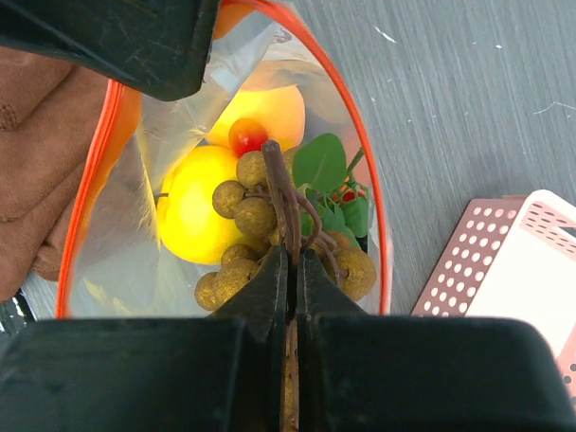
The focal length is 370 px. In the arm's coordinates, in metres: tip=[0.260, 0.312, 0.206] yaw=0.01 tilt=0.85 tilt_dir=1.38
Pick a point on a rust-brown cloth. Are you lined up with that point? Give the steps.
Rust-brown cloth: pixel (51, 98)
Spot straight below the gripper: (247, 218)
Offset right in the image ~ -0.143 m
Offset up in the image ~ 0.091 m
Image right, in the arm's axes = (cos(yaw), sin(yaw)) = (cos(0.01), sin(0.01)) = (1.000, 0.010)
Image up, in the arm's axes = (-sin(yaw), cos(yaw)) = (-0.010, 1.000)
Move = offset right * image right + offset up * image up = -0.143 * (1.000, 0.010) + 0.091 * (-0.010, 1.000) = (-0.144, 0.090) m
New position = tip + move = (0.260, 0.312) + (-0.144, 0.090) = (0.116, 0.402) m
Length of the move = sqrt((-0.144)**2 + 0.090**2) = 0.170 m
Lined up (within 0.02 m)? 0.170 >= 0.02, so no
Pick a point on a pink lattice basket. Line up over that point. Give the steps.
Pink lattice basket: pixel (523, 259)
Spot straight below the gripper: (247, 218)
Offset right in the image ~ 0.293 m
Offset up in the image ~ -0.047 m
Image right, in the arm's axes = (cos(yaw), sin(yaw)) = (cos(0.01), sin(0.01)) = (1.000, 0.010)
Image up, in the arm's axes = (-sin(yaw), cos(yaw)) = (-0.010, 1.000)
Move = offset right * image right + offset up * image up = 0.293 * (1.000, 0.010) + (-0.047) * (-0.010, 1.000) = (0.293, -0.044) m
New position = tip + move = (0.260, 0.312) + (0.293, -0.044) = (0.553, 0.268) m
Length of the move = sqrt(0.293**2 + (-0.044)**2) = 0.296 m
Lined up already (within 0.02 m)? 0.296 >= 0.02, so no
